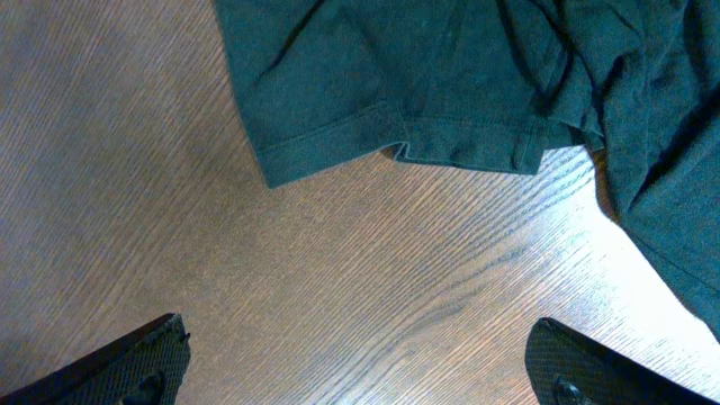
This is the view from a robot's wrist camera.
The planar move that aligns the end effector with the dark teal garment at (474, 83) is 62 mm right and 47 mm up.
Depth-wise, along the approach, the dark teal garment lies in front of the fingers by 133 mm.
